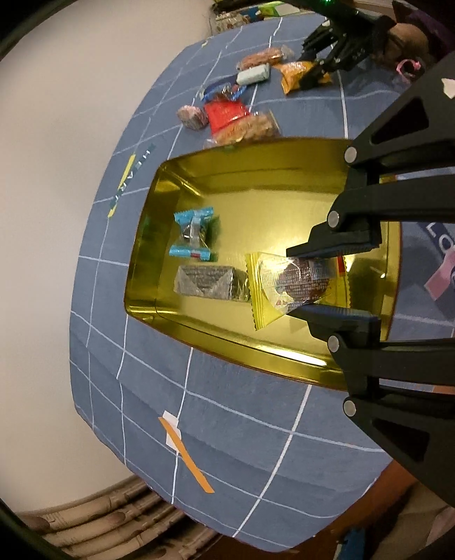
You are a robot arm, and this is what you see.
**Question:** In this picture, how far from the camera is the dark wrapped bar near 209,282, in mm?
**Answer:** 174 mm

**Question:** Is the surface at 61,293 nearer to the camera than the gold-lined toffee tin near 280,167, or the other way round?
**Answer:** the gold-lined toffee tin near 280,167

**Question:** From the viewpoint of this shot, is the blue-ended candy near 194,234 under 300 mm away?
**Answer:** yes

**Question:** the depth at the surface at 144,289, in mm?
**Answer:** 228 mm

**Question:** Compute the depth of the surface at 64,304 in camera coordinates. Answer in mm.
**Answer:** 365 mm

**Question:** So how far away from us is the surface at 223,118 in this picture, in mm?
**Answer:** 226 mm

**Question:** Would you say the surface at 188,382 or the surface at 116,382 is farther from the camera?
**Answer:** the surface at 116,382

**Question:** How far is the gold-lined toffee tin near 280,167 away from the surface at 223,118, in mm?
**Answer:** 123 mm

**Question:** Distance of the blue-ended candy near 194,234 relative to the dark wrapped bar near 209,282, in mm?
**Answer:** 60 mm

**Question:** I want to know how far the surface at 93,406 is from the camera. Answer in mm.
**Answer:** 321 mm

